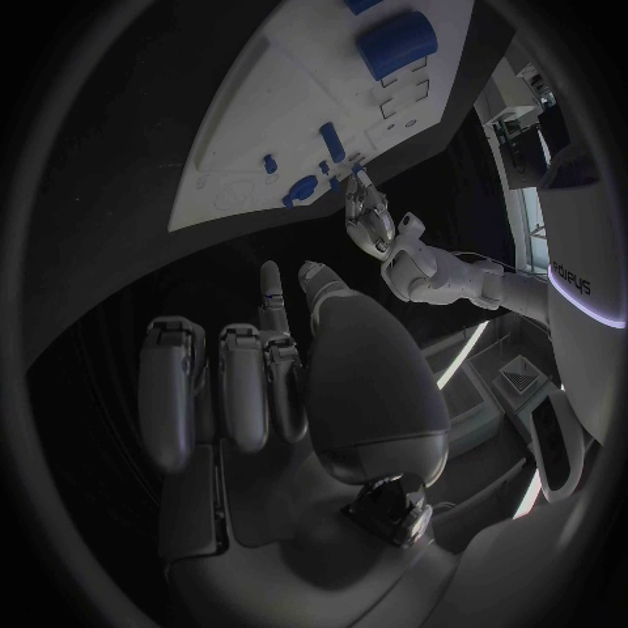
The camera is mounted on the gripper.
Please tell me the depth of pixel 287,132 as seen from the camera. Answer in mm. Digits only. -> 141
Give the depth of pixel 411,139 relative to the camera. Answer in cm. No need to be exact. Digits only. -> 30
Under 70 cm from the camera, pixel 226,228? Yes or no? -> yes
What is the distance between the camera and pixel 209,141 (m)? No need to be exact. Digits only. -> 0.10
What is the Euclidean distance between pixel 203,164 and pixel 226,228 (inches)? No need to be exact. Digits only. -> 9
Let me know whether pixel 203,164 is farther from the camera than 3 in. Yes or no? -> yes
